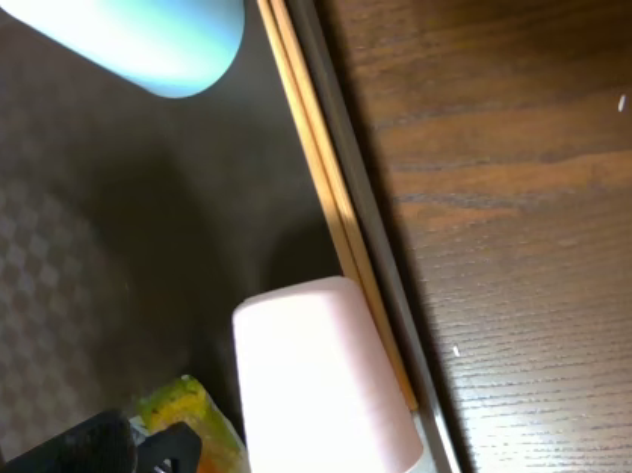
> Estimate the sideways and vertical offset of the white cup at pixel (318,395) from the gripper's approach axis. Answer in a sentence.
The alignment correction needed for the white cup at pixel (318,395) in the gripper frame is 1.1 inches to the left and 2.1 inches down.
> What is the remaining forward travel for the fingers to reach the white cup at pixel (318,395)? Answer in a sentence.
The approach depth from the fingertips to the white cup at pixel (318,395) is about 3.3 inches.
